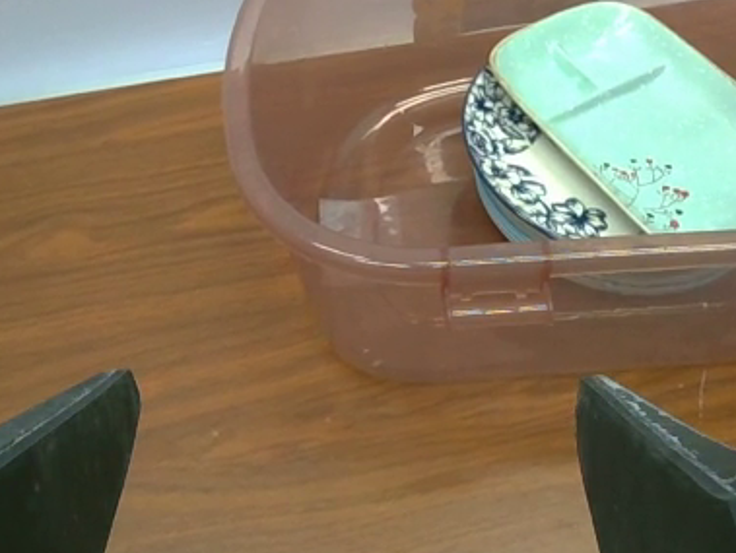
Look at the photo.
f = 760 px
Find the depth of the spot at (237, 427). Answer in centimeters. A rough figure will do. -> around 44 cm
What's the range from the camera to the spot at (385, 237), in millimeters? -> around 520 mm
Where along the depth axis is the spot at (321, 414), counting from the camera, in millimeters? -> around 447 mm
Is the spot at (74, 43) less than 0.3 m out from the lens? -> nope
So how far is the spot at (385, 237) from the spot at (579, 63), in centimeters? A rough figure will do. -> around 19 cm
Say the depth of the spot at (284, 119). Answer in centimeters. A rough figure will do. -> around 46 cm
